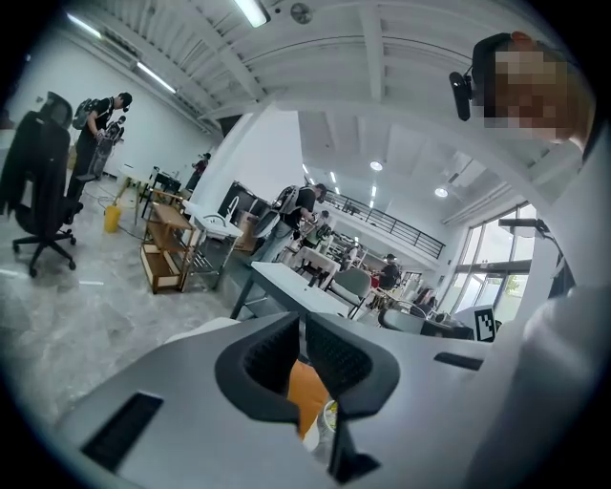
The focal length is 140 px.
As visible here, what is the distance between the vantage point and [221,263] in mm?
1821

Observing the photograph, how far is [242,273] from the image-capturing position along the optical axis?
181.3 cm

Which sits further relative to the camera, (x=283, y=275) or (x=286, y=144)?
(x=286, y=144)

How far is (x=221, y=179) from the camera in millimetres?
1766

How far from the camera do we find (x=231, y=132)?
7.194 feet

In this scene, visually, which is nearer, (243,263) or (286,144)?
(243,263)

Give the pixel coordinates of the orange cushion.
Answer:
(308, 395)

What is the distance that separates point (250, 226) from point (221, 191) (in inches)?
35.04

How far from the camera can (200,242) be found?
122.7cm

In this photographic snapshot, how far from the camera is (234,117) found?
2.54 metres

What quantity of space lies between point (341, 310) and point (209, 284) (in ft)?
5.39

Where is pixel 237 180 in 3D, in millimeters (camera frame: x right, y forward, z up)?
(-1254, 2433, 1129)

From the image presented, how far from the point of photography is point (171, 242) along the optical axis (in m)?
1.12

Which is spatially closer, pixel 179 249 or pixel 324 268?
pixel 179 249

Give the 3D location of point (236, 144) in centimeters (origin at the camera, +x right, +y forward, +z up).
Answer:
(-97.1, 171.8, 137.8)

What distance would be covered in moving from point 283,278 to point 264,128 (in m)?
2.26

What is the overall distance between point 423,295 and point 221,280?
20.392ft

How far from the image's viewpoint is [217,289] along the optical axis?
1604 millimetres
